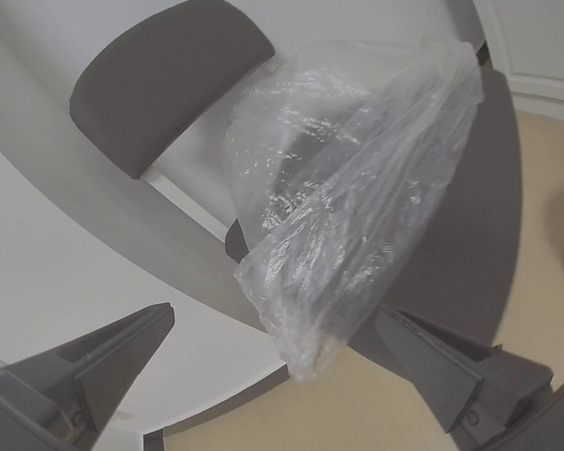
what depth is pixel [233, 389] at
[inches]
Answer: 21.3 inches
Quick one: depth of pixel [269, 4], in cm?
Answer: 38.0 centimetres
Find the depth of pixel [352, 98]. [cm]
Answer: 20.5 centimetres
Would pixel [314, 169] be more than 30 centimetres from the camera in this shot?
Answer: No
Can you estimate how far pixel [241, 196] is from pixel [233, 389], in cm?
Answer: 59.4 centimetres
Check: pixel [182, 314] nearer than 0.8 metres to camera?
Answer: Yes
